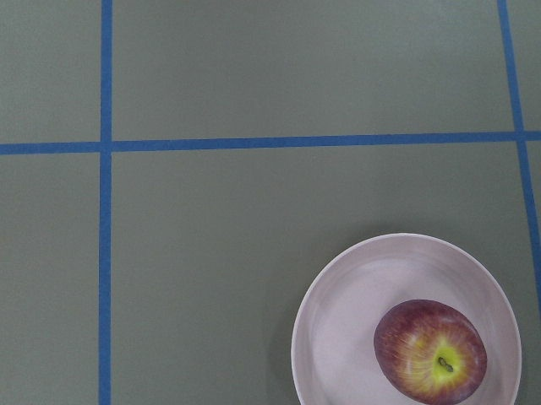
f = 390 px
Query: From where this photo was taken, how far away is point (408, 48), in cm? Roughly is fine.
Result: 40cm
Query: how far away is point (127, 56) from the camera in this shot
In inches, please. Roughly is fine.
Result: 15in
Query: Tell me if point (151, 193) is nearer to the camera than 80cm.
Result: yes
